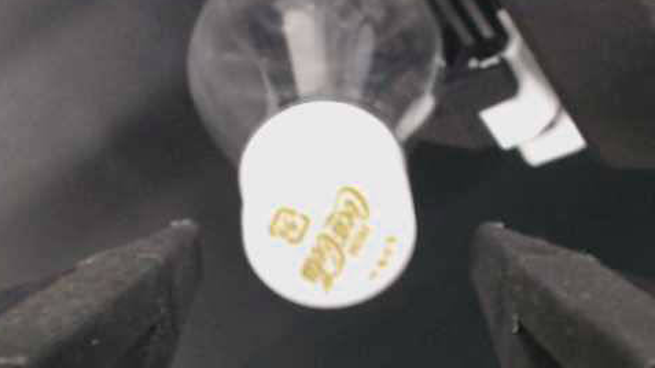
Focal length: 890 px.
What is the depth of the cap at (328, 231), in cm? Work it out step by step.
Physical size: about 4.1 cm
Endpoints: (323, 100), (331, 307)
Size in the image = sqrt((331 - 323)^2 + (307 - 100)^2) = 207 px
Depth = focal length * physical size / size in the image = 890 * 4.1 / 207 = 17.6 cm
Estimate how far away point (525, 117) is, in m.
0.27
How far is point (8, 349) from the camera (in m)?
0.09
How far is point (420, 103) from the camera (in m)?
0.23
